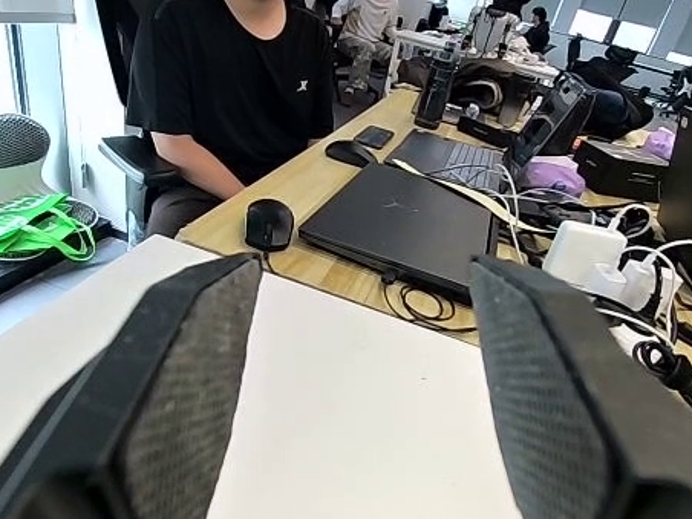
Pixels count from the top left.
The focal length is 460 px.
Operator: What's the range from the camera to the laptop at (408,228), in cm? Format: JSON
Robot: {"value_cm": 65.8}
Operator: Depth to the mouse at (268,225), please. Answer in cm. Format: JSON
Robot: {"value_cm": 56.6}
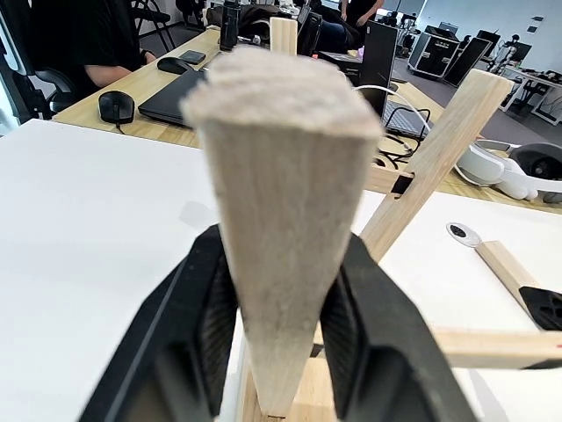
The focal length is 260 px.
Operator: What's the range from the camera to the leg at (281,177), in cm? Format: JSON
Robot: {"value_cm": 5.0}
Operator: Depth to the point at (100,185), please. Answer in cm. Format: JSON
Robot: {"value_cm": 35.7}
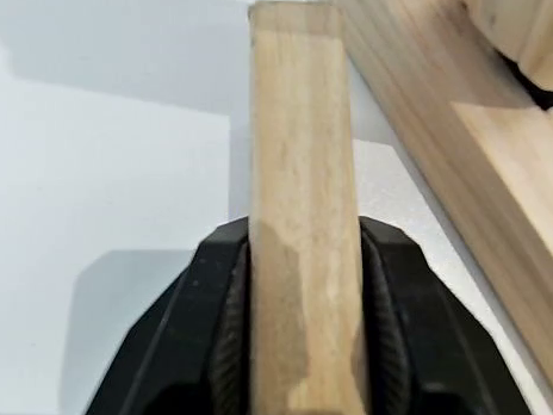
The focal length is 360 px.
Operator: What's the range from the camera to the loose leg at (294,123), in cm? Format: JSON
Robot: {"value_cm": 8.1}
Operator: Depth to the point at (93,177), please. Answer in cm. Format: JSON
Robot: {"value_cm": 10.4}
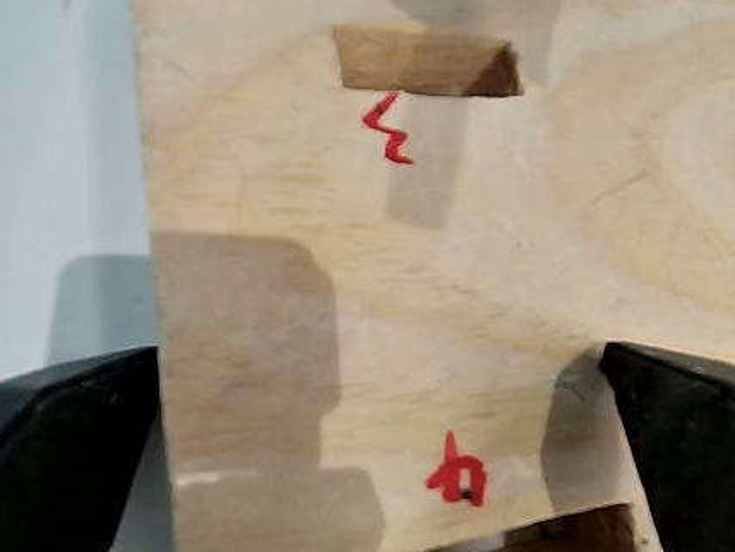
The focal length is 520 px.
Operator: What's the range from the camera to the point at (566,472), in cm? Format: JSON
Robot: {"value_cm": 8.8}
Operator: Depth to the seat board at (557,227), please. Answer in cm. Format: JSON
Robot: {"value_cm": 10.6}
